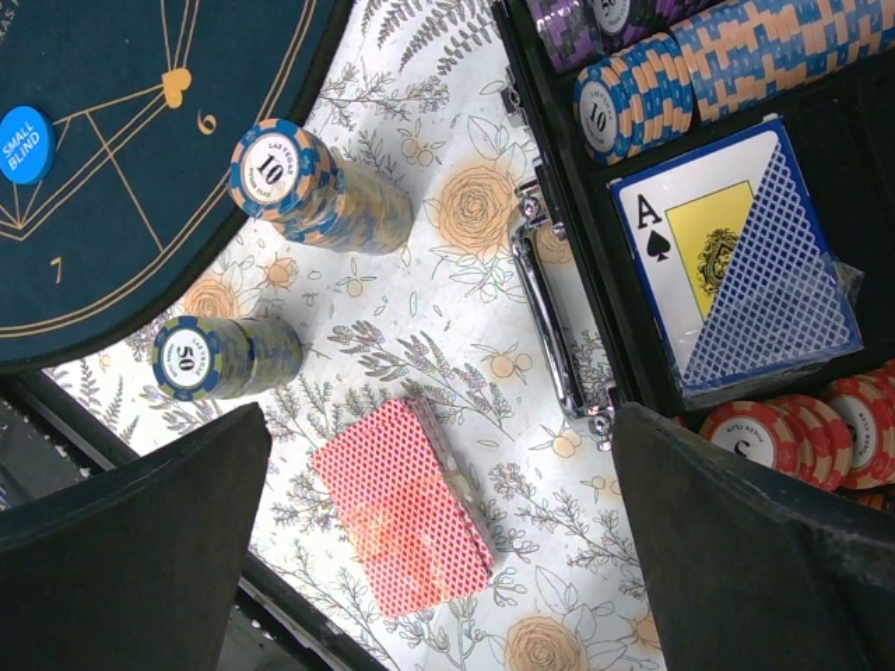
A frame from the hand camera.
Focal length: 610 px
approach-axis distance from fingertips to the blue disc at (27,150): 10.5in
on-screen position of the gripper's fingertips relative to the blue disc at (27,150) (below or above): below
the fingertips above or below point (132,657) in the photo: above
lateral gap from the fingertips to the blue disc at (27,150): left by 10.7in
